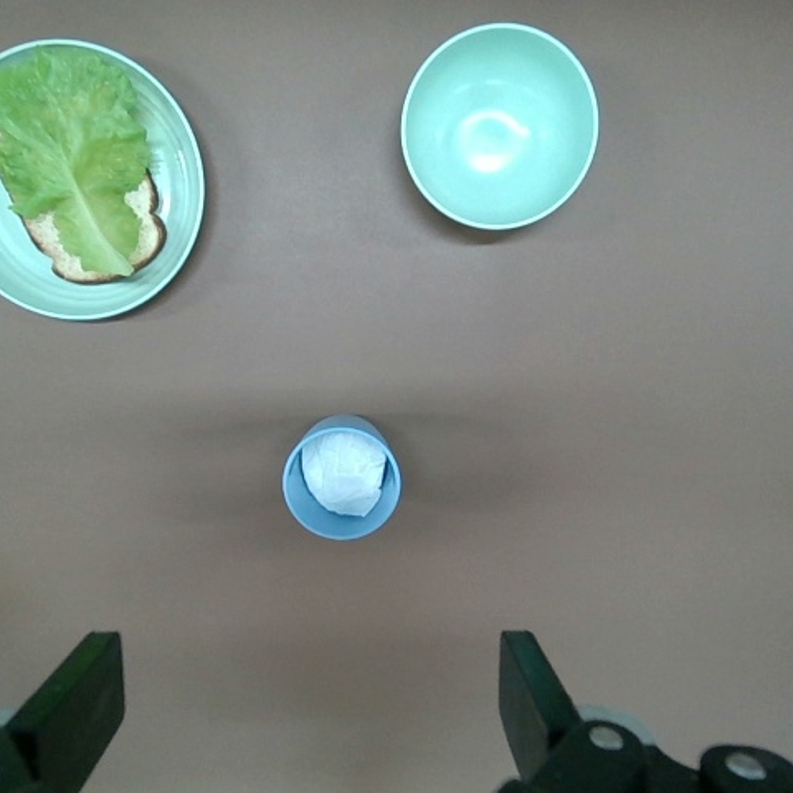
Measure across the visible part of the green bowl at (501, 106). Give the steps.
Actual size ≈ 13.3 cm
Edge pixels: (402, 126), (597, 126)
Size in the image = 597 − 402 = 195 px
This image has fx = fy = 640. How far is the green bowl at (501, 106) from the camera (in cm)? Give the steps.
Distance = focal length × actual size / size in the image = 640 × 13.3 / 195 = 43.7 cm
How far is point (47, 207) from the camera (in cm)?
46.8
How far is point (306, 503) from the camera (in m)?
0.480
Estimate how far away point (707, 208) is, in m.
0.495
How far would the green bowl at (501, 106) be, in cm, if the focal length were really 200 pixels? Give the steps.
Distance = focal length × actual size / size in the image = 200 × 13.3 / 195 = 13.6 cm
